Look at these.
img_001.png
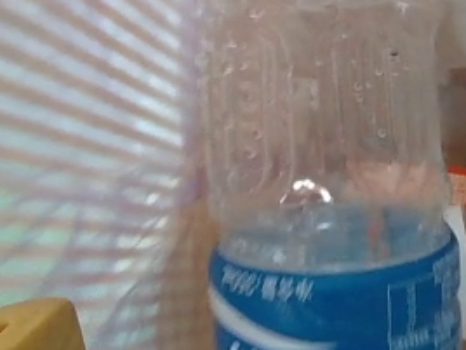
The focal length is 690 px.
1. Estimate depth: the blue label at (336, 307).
15.3cm.
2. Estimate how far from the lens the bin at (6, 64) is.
11.2cm.
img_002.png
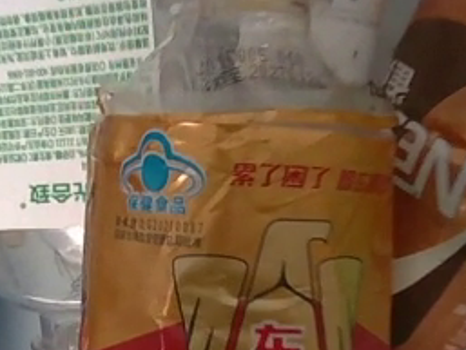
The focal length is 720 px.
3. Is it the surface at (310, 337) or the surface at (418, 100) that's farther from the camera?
The surface at (418, 100).
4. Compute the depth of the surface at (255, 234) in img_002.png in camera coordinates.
11.2cm.
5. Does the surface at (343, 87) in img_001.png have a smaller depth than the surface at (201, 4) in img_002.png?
No.
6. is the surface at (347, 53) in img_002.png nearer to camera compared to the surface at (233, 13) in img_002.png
No.
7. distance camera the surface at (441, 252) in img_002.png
14.0cm.
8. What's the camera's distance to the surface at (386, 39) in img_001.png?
16.1cm.
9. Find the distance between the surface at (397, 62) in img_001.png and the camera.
16.3cm.
